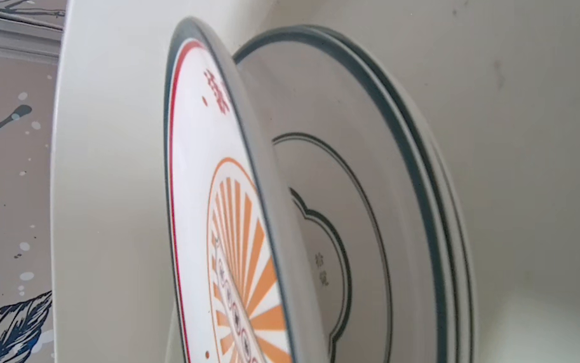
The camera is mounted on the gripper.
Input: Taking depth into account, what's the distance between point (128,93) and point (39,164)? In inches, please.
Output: 19.3
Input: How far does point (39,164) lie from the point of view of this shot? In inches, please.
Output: 25.3
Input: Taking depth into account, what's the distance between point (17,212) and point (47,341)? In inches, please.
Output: 6.9
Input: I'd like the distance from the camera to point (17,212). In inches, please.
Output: 24.7
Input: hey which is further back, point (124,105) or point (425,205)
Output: point (124,105)
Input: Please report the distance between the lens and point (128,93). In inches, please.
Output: 9.1
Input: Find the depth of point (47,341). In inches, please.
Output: 25.1
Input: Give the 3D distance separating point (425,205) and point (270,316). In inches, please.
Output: 2.3
